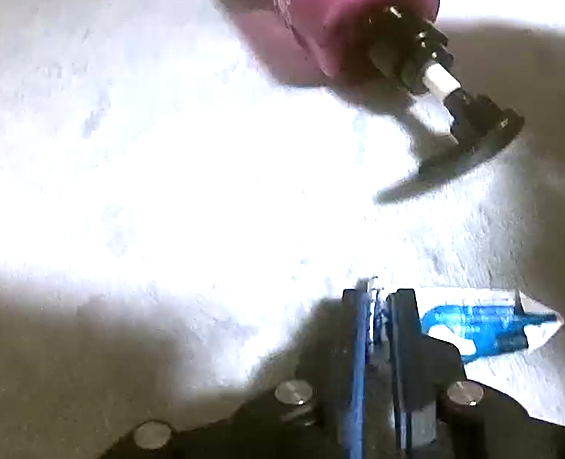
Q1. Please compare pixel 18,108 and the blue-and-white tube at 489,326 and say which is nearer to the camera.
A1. the blue-and-white tube at 489,326

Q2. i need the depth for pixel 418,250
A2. 134 millimetres

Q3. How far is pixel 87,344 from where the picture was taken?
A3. 127 millimetres

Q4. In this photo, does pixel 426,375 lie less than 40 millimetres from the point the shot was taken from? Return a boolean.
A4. false

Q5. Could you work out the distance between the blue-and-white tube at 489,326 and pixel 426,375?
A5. 38 millimetres

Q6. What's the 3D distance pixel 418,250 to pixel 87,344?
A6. 104 millimetres

